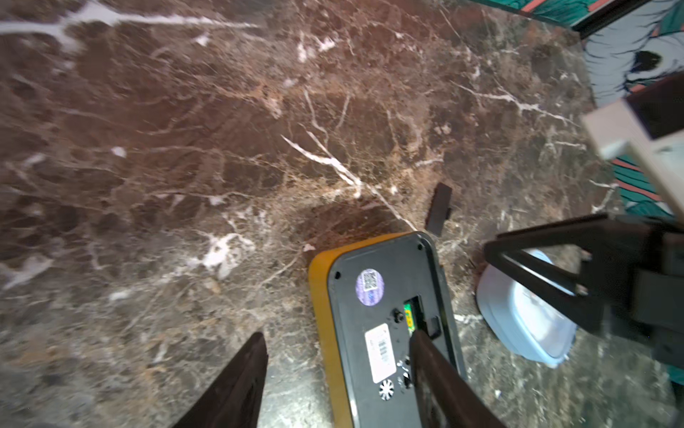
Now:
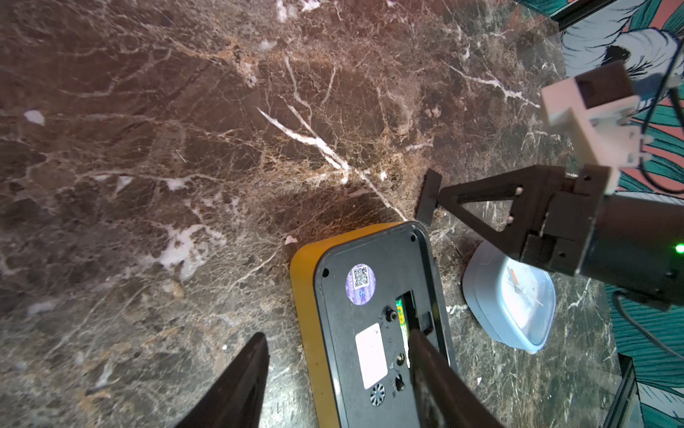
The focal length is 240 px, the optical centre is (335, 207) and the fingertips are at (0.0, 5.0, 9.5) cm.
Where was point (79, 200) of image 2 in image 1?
[147, 213]
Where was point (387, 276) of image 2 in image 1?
[395, 281]
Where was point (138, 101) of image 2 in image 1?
[190, 135]
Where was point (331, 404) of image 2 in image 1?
[344, 396]
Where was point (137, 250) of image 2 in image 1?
[186, 254]
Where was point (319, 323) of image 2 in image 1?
[332, 320]
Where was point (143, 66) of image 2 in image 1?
[194, 108]
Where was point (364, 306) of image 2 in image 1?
[373, 307]
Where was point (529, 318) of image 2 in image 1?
[548, 331]
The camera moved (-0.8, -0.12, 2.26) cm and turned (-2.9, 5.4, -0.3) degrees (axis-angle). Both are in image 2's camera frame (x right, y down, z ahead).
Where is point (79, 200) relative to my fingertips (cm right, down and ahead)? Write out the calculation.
Same point in image 1: (147, 213)
Lens distortion: small
Corrected for the turn = (147, 213) rotated by (2.9, -5.4, 0.3) degrees = (107, 200)
Parallax in x = 107 - 79 = 28 px
Pixels from centre = 107 - 335 = -228 px
Depth = (focal length * move right - pixels from centre * move ahead) / parallax = (240 * (-0.8) - (-228) * 2.26) / 28 = (-192 - (-515.28)) / 28 = 323.28 / 28 = 11.5 cm
Right of the camera = (x - centre x) * depth / focal length = (79 - 335) * 11.5 / 240 = -12.3 cm
Down from the camera = (y - centre y) * depth / focal length = (200 - 207) * 11.5 / 240 = -0.3 cm
From the fingertips = (right, down, depth) - fingertips = (-12.3, -0.3, 11.5) - (0.0, 5.0, 9.5) = (-12.3, -5.3, 2.0) cm
Between the fingers? no
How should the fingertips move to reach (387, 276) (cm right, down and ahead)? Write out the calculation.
Same point in image 1: (395, 281)
Lens distortion: small
Corrected for the turn = (395, 281) rotated by (2.9, -5.4, 0.3) degrees = (370, 267)
Parallax in x = 370 - 387 = -17 px
Pixels from centre = 370 - 335 = 35 px
Depth = (focal length * move right - pixels from centre * move ahead) / parallax = (240 * (-0.8) - 35 * 2.26) / (-17) = (-192 - 79.1) / (-17) = -271.1 / (-17) = 15.9 cm
Right of the camera: about 3.4 cm
Down from the camera: about 4.2 cm
From the fingertips = (right, down, depth) - fingertips = (3.4, 4.2, 15.9) - (0.0, 5.0, 9.5) = (3.4, -0.8, 6.4) cm
Between the fingers? no
